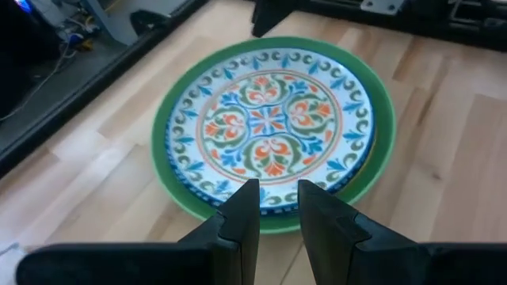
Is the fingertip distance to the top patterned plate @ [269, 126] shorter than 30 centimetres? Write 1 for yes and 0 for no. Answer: 1
